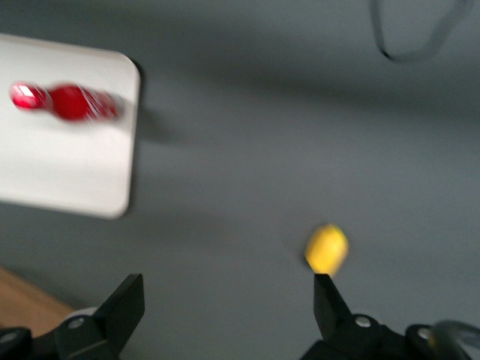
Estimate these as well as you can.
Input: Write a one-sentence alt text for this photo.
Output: A blurry view past black gripper fingers shows a red object on a white tray and a small yellow object on a grey surface.
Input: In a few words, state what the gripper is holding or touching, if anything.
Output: Nothing
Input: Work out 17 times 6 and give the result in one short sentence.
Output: 17 times 6 is 102.
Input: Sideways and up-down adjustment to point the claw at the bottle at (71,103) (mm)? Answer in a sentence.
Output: Shift 206 millimetres to the left and 123 millimetres up.
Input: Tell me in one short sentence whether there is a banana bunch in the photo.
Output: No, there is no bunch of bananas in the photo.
